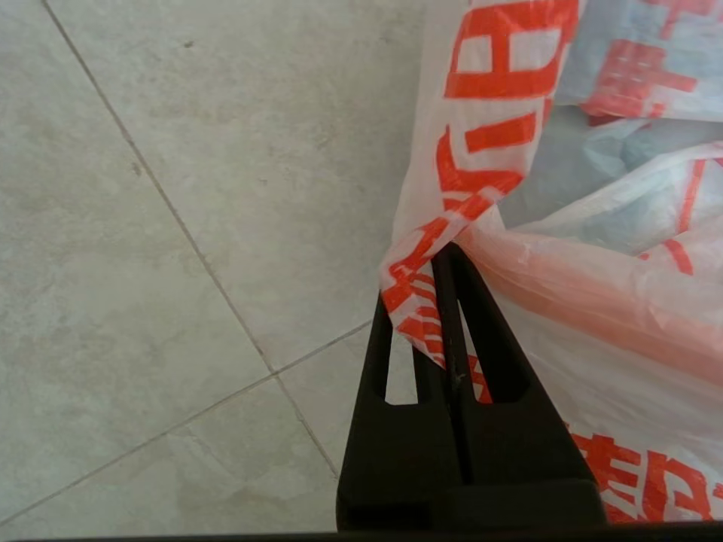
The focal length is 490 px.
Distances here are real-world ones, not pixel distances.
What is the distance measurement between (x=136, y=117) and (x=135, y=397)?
221 mm

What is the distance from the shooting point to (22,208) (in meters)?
0.380

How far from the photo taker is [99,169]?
0.375 metres

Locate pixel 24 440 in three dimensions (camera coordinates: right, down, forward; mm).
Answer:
(-277, 140, 414)

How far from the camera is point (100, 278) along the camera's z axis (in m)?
0.391

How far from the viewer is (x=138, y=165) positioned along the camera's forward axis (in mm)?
375

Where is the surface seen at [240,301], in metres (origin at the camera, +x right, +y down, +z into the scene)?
(-0.095, 0.024, 0.394)

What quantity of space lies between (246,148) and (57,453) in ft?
0.979

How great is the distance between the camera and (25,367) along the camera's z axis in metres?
0.403

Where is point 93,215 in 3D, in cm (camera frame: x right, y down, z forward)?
(-20.3, -4.2, 38.2)

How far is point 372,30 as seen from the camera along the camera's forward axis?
1.181 feet

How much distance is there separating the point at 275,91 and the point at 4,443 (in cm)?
36.2

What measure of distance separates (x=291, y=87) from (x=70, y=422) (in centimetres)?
32.4

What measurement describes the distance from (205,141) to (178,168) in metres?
0.029

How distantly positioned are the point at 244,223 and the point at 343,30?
16.0 centimetres

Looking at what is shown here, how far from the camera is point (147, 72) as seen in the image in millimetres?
362

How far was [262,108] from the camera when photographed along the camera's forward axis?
368 millimetres

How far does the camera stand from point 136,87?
36.4 cm
